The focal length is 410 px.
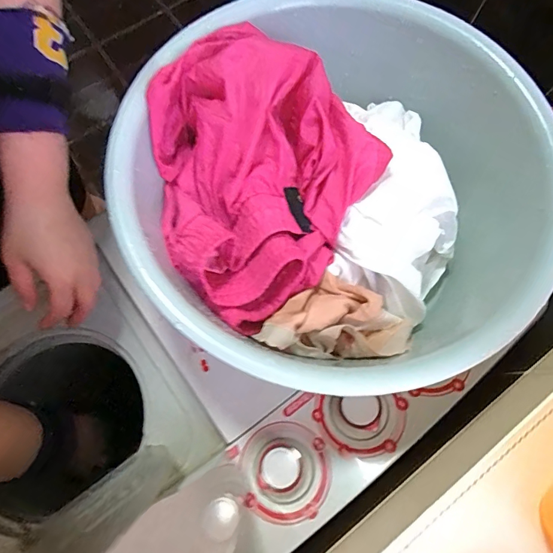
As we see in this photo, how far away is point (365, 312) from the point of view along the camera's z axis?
353 millimetres

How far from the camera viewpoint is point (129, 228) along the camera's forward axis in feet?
1.072

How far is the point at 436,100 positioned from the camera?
46.7 cm

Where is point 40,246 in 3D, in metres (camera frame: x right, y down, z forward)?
(-0.210, -0.027, 0.361)

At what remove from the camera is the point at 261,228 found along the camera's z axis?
0.364m

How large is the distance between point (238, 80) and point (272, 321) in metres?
0.222

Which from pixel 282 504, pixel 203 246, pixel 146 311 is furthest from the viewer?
pixel 146 311

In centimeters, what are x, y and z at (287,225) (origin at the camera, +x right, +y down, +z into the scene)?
(1.0, -4.7, 37.0)

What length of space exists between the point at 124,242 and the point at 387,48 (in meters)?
0.352

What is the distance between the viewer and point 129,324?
0.495 meters

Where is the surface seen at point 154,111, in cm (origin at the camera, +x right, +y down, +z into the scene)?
(-11.2, -15.2, 37.3)

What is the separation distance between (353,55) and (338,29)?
3.4 cm

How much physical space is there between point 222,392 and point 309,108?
29.2 cm

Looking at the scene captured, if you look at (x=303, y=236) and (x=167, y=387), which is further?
(x=167, y=387)

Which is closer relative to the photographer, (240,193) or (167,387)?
(240,193)

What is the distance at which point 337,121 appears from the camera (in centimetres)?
38.3

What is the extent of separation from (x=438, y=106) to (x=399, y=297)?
0.807ft

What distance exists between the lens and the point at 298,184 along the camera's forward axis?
0.405 m

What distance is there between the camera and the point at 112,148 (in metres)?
0.337

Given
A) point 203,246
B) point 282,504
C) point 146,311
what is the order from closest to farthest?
point 203,246
point 282,504
point 146,311

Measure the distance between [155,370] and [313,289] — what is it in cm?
22.0

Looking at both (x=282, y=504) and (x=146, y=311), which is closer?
(x=282, y=504)

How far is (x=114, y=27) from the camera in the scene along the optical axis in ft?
5.594
